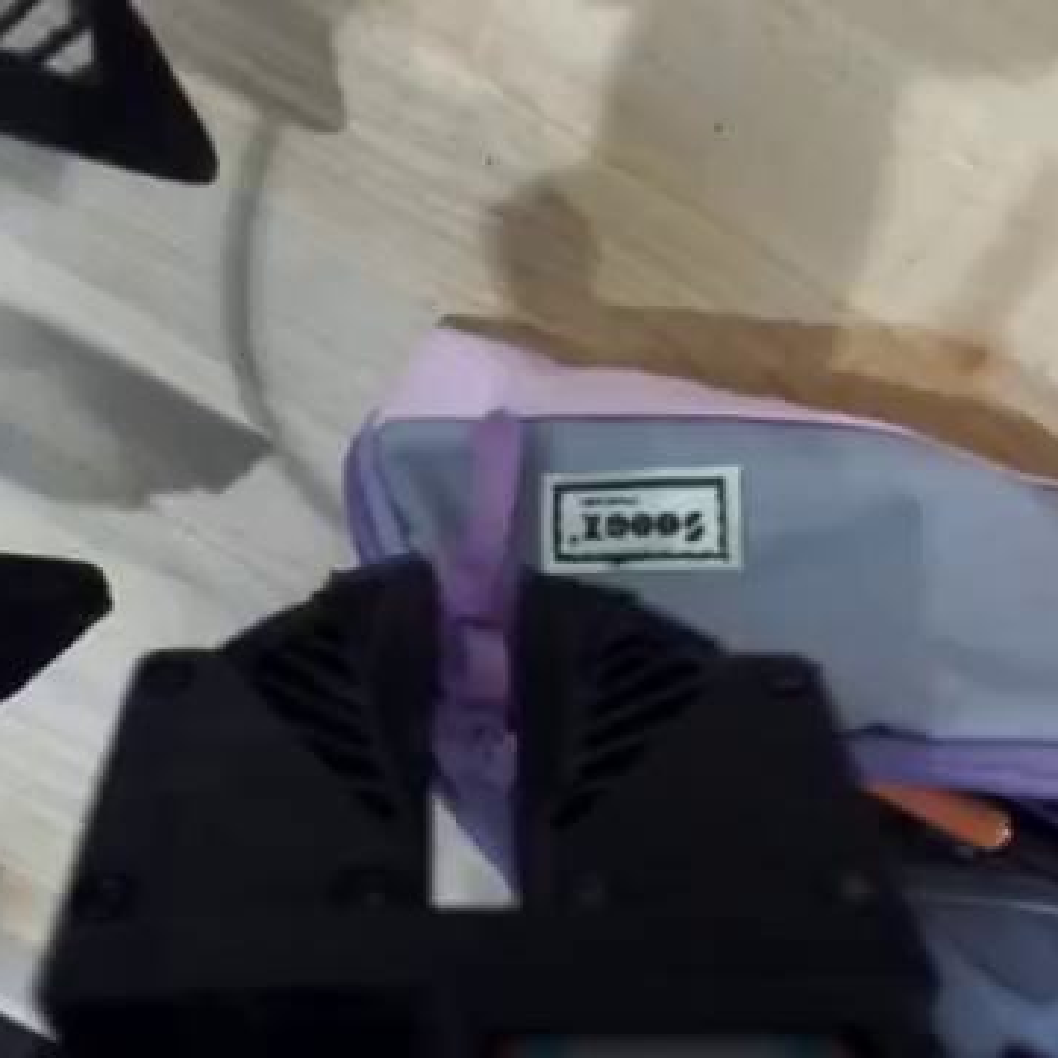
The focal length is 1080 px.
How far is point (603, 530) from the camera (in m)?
0.221
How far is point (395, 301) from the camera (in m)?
0.252
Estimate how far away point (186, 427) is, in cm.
27.4
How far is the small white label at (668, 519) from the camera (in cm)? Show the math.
True size ~ 4.0 cm
Edges: (541, 522), (738, 518)
Size in the image = sqrt((738 - 541)**2 + (522 - 518)**2) = 197 px
Distance from the camera = focal length * true size / size in the image = 1080 * 4.0 / 197 = 21.9 cm
